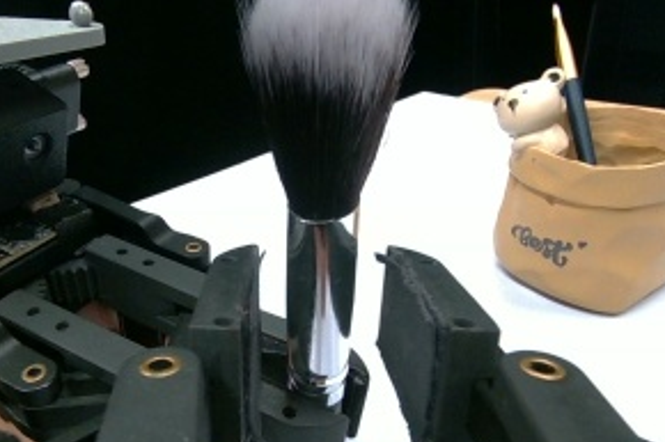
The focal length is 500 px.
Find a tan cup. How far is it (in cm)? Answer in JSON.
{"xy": [592, 221], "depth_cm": 21.4}
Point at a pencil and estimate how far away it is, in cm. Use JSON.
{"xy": [579, 117], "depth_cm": 24.3}
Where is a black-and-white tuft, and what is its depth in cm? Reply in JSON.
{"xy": [324, 42], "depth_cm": 5.7}
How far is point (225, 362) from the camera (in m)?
0.07
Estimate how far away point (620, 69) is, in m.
1.22
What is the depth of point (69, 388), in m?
0.11
